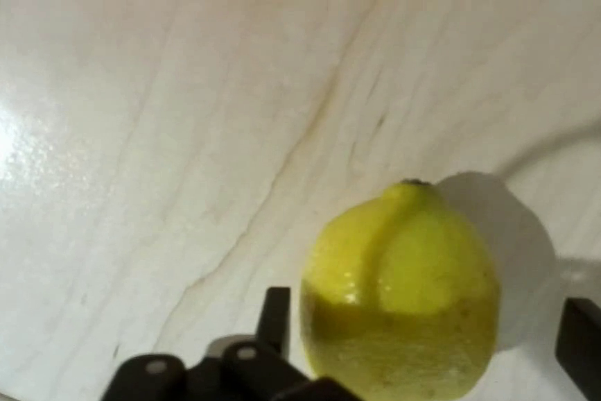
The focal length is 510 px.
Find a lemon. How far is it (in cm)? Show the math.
Position in the image: (398, 278)
Opposite edges: (356, 206), (438, 400)
Apparent size = sqrt((438 - 356)^2 + (400 - 206)^2) = 211 px
Real size ≈ 6.5 cm
Distance = focal length * real size / apparent size = 510 * 6.5 / 211 = 15.7 cm
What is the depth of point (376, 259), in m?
0.149
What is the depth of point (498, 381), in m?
0.223
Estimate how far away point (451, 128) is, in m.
0.193
